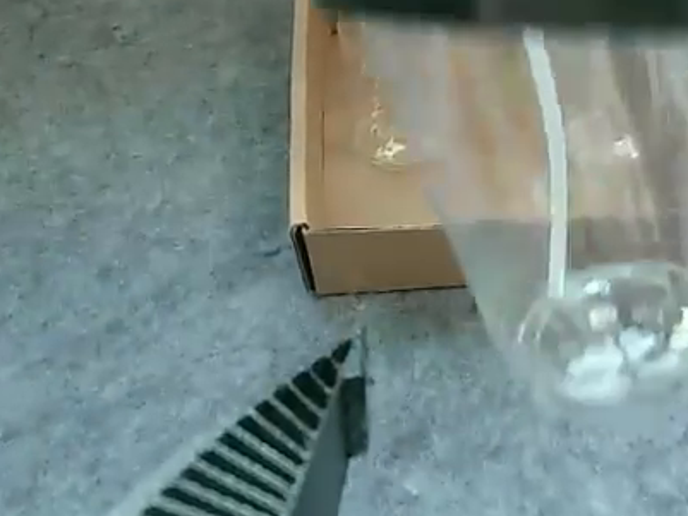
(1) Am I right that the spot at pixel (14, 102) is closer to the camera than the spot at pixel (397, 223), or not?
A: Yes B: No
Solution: B
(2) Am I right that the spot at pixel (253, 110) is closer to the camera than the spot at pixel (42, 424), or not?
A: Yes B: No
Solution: B
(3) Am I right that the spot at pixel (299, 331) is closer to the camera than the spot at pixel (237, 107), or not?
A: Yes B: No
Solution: A
